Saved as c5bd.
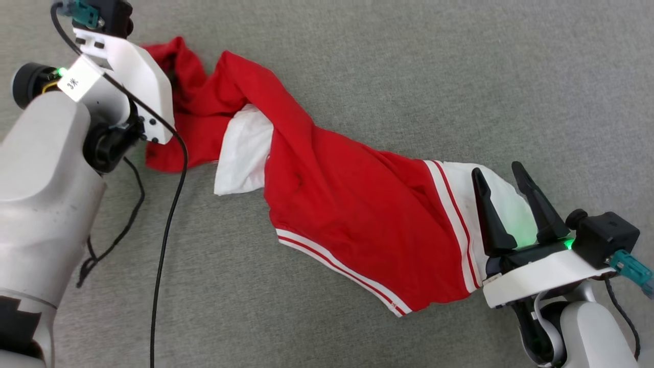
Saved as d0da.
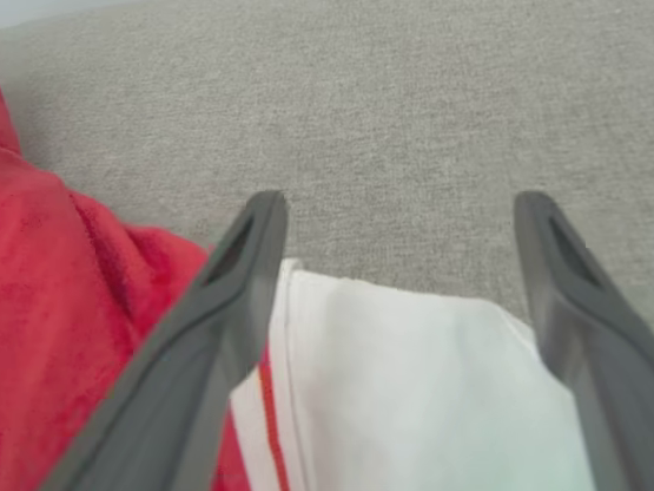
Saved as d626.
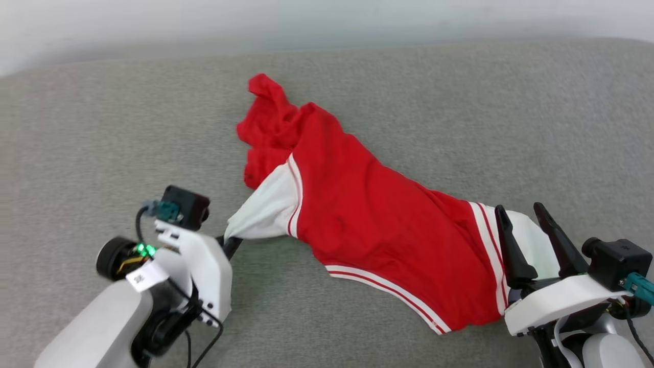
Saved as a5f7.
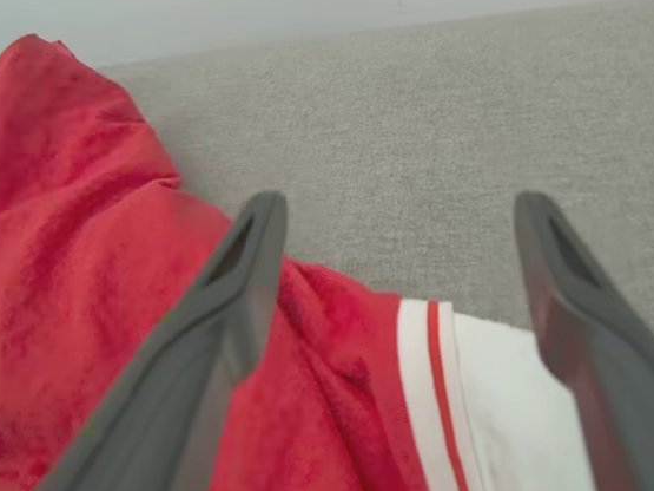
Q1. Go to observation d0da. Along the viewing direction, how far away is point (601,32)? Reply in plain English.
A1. I'd estimate 22.1 cm.

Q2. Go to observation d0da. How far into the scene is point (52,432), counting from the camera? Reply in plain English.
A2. About 13.9 cm from the camera.

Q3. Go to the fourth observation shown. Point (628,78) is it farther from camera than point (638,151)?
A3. yes

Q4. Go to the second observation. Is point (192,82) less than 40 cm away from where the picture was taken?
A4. yes

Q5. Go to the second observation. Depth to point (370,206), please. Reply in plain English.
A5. The camera is 18.9 cm from point (370,206).

